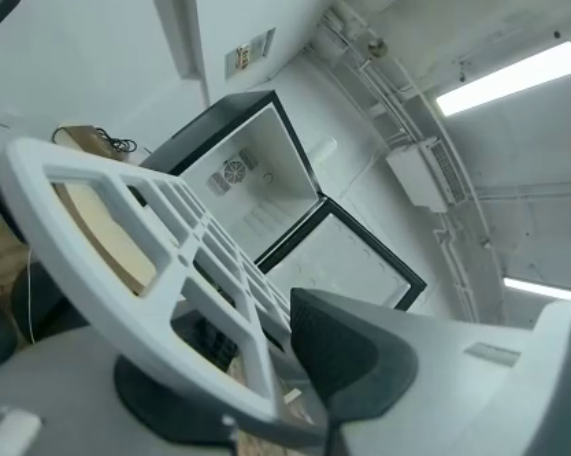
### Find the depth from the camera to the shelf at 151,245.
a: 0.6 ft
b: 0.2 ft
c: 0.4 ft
b

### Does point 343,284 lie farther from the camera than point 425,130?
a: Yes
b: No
b

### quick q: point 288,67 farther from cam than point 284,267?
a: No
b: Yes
b

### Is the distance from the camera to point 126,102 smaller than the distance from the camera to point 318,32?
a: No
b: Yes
b

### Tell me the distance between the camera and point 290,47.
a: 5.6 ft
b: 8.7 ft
a

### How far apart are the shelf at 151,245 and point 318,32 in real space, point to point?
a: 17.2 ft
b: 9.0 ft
b

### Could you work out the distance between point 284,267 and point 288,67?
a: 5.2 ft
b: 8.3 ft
b

